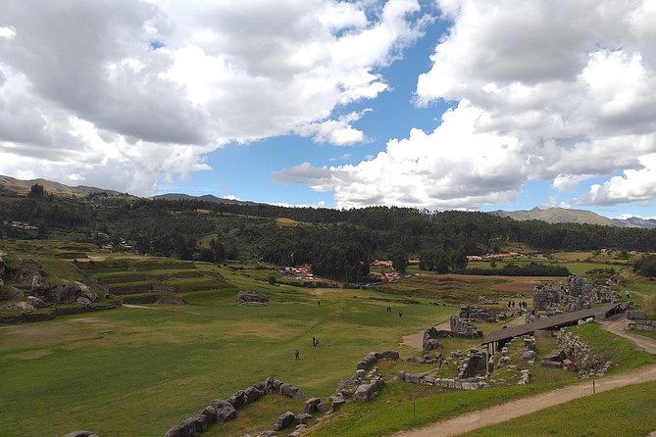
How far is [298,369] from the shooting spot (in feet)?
121

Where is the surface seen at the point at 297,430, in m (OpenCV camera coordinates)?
(-1.54, 10.77, 21.91)

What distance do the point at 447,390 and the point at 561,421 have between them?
9.63 meters

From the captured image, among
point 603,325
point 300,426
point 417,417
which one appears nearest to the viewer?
point 417,417

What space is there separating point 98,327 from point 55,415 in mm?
32971

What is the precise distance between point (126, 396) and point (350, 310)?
4892cm

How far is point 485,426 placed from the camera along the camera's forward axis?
16.8 meters

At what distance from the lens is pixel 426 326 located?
6072 cm

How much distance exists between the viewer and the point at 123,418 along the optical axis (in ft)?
85.7

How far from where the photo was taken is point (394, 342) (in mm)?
49281

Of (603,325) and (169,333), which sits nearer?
(603,325)

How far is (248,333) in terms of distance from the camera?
53531mm

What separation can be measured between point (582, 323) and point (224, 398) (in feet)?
95.0

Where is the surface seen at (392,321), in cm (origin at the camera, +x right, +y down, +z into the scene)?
(969, 1550, 6469)

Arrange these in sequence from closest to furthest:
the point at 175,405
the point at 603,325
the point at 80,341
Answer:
the point at 175,405 → the point at 603,325 → the point at 80,341

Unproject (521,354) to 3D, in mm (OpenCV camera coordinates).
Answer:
(14300, 10054, 31969)

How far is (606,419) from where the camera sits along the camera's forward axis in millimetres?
15203

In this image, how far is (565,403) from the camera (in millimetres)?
18531

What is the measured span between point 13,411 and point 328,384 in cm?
2076

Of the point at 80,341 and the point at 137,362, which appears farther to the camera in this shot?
the point at 80,341

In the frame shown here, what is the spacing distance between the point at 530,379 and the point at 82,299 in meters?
71.3

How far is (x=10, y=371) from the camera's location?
123 ft

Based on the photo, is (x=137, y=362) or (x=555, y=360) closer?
(x=555, y=360)
